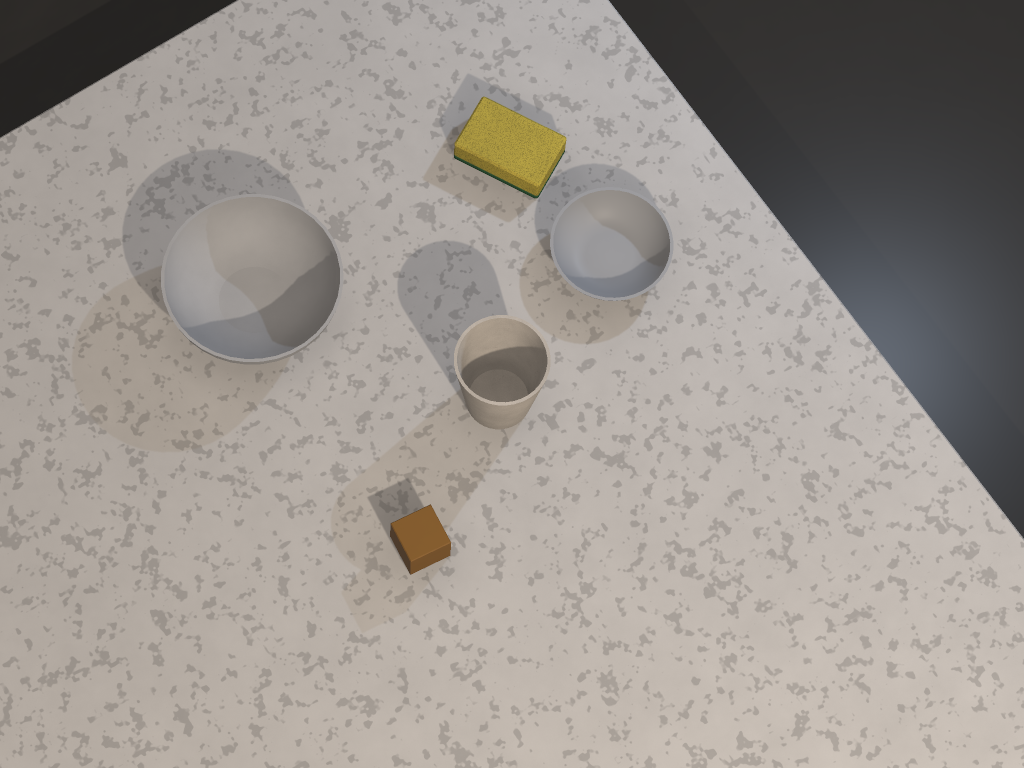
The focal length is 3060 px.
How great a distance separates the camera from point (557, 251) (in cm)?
282.6

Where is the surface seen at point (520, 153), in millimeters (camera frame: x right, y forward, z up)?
(8, 2850, 214)

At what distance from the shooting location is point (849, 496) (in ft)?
9.108

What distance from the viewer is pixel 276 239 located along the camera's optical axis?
9.268 feet

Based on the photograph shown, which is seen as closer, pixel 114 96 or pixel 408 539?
pixel 408 539

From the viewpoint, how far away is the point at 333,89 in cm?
290.0

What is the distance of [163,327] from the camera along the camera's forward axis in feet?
9.210

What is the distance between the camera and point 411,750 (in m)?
2.677

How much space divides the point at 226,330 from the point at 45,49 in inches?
15.50

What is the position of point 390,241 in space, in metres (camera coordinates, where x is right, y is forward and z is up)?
(-0.113, 2.847, 0.132)

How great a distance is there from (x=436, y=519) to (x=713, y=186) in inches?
17.06

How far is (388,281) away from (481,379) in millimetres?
130

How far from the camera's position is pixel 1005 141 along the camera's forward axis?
359.3cm

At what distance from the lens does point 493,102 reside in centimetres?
286.7

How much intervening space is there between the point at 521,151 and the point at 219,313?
319 millimetres
